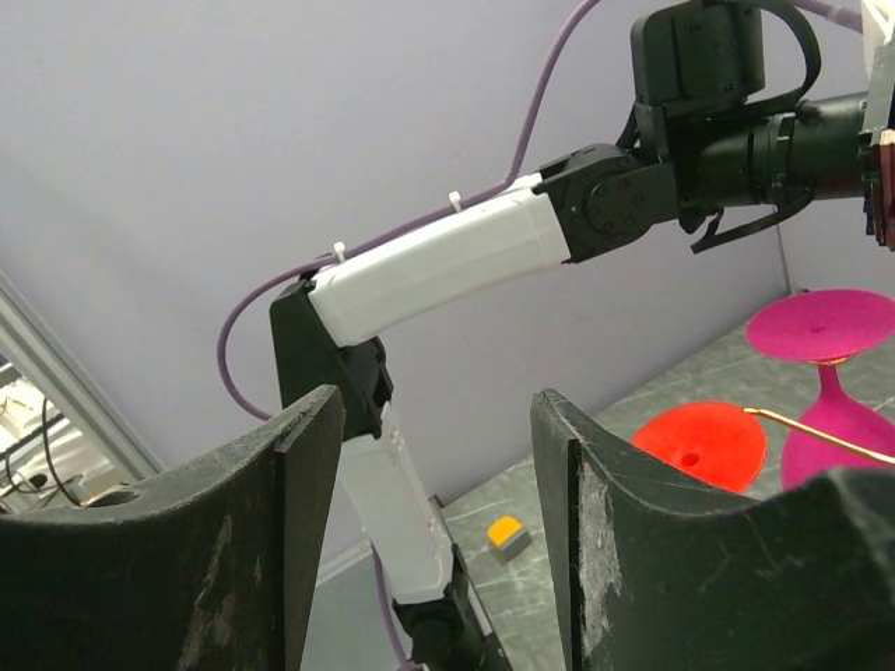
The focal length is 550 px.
Does a 2 cm opening suffice to grasp the small orange-and-grey block across its width?
[A] Yes
[B] No
-> B
